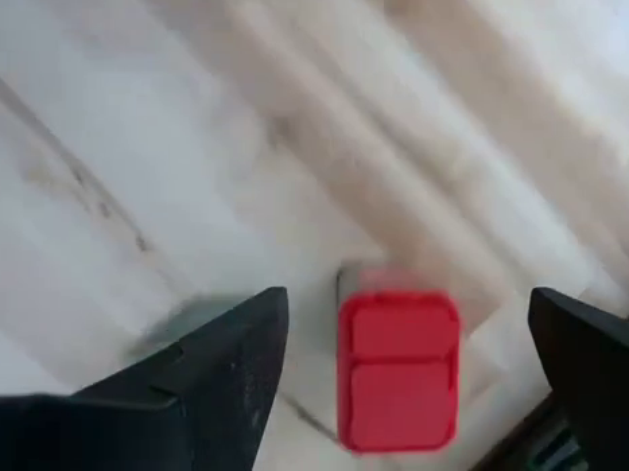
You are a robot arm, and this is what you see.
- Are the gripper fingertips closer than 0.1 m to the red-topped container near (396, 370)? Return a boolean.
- True
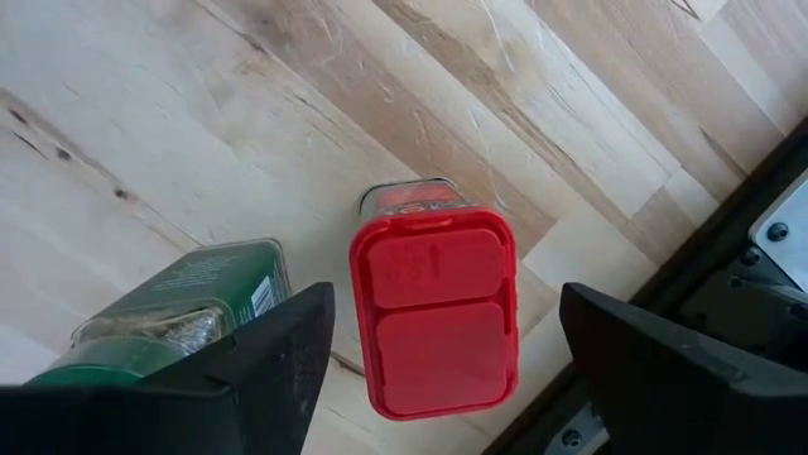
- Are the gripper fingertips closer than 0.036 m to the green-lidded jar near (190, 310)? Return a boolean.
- False
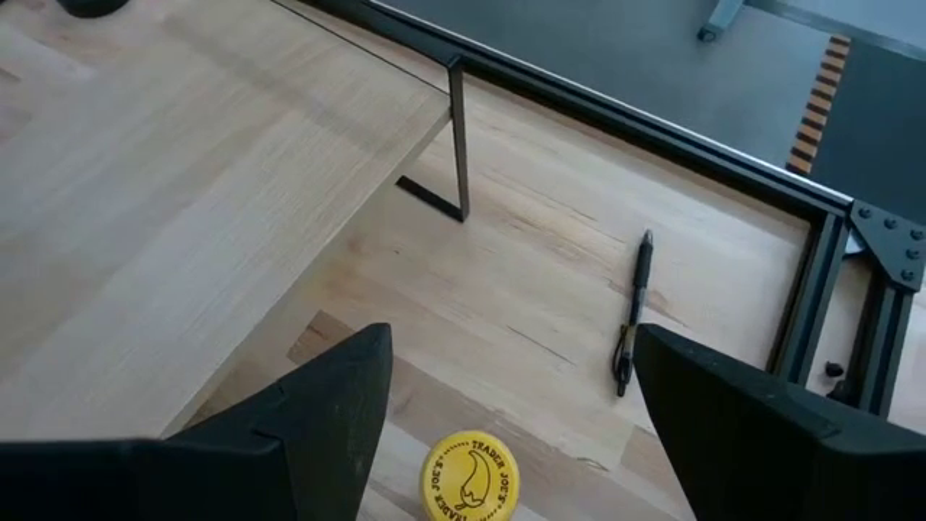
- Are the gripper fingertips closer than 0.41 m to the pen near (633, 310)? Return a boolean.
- True
